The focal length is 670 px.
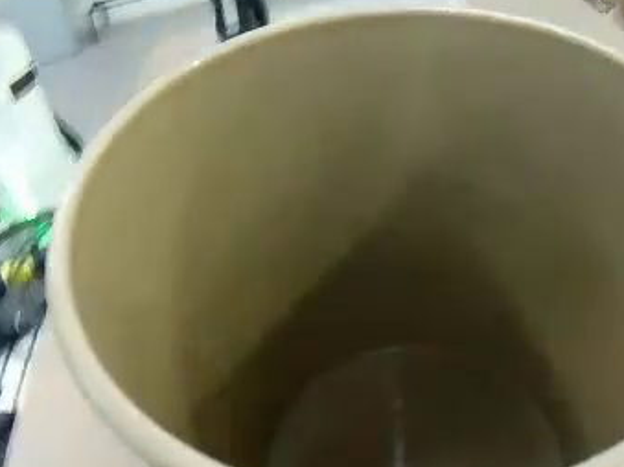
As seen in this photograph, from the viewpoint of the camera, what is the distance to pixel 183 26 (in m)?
3.707

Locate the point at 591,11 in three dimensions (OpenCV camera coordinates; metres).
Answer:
(0.334, -0.272, 0.732)

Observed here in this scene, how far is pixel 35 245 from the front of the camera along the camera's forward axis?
0.790m

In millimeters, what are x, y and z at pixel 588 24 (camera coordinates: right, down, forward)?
(315, -244, 703)

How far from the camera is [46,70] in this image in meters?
3.669

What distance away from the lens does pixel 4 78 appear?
767 mm

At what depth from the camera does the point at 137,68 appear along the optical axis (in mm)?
3329

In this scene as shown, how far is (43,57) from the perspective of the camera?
371.5cm

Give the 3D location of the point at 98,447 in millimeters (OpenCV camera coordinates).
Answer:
(-130, 127, 375)

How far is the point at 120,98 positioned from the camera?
306.2 centimetres

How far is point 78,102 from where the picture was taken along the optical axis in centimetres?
313.4

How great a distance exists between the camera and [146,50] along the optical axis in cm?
353.0
